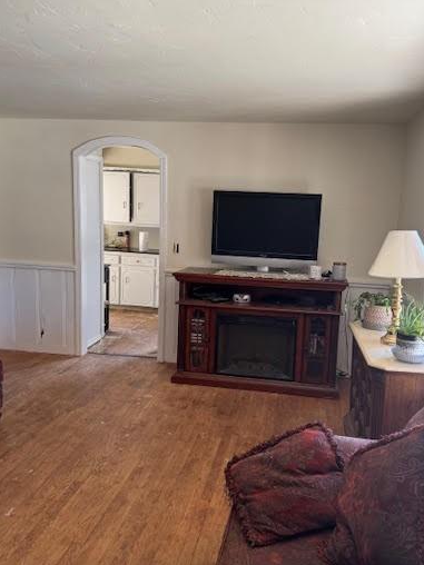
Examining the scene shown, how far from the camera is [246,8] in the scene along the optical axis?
1.86 m

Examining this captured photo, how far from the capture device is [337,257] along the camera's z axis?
439 centimetres

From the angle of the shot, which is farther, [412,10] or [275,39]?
[275,39]

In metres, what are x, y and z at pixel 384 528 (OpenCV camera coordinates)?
(0.49, 0.70, 1.29)

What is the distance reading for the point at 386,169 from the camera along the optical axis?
419 centimetres

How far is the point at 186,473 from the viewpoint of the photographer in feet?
9.16

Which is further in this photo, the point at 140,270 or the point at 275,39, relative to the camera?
the point at 140,270

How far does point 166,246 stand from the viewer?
466 centimetres

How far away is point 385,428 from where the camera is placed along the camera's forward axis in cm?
234

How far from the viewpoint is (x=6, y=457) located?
9.64ft

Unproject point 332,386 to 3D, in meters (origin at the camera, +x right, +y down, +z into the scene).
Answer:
(1.06, 0.92, 4.04)

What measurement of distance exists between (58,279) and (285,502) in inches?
153

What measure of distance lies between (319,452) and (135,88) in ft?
8.76

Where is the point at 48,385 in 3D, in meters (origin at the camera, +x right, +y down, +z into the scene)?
(-1.45, 0.91, 4.14)

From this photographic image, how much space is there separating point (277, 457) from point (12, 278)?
161 inches

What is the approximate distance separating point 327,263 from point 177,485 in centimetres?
257

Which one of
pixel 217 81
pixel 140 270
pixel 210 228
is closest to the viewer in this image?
pixel 217 81

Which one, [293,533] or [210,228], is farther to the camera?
[210,228]

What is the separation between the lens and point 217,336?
14.0ft

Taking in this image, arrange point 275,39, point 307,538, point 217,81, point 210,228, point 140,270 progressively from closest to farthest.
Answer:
1. point 307,538
2. point 275,39
3. point 217,81
4. point 210,228
5. point 140,270

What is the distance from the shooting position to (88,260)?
501 cm

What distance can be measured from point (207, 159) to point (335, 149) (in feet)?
3.98

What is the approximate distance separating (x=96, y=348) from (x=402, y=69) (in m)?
4.03
